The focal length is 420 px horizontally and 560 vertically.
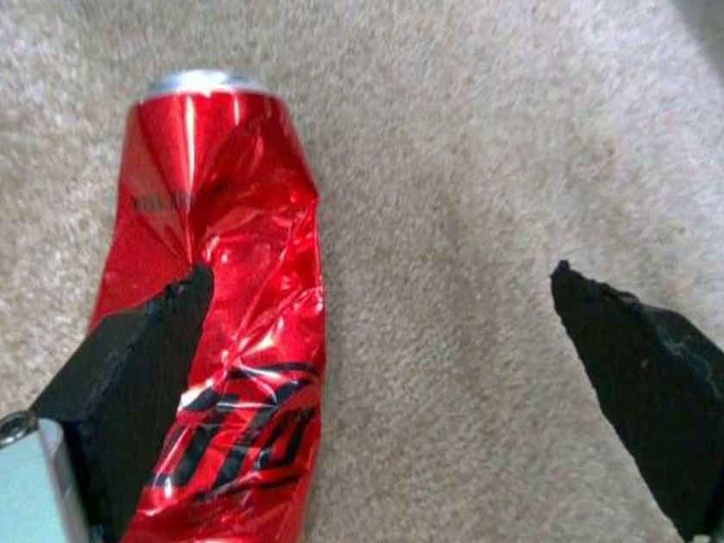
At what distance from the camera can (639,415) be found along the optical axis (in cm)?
9.3

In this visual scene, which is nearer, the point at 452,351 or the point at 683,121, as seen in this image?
the point at 452,351

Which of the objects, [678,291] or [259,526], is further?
[678,291]

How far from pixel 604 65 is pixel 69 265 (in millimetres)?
290

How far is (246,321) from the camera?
0.142 m

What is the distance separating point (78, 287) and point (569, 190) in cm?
23.2

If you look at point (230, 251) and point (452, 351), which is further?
point (452, 351)

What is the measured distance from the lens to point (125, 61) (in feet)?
0.607

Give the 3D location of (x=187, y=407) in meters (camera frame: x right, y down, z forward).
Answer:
(-0.055, 0.032, 0.129)

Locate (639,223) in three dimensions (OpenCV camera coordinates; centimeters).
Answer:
(15.0, -1.9, 23.0)

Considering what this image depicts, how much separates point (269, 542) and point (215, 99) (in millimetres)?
108

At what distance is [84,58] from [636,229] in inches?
10.95

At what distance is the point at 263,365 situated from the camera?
14.0 cm

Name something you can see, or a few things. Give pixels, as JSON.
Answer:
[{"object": "crushed red can", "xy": [213, 317]}]

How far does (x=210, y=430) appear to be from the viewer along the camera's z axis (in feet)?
0.423

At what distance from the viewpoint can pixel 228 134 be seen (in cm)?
14.4

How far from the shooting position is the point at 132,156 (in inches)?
5.80

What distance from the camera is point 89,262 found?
16.1 centimetres
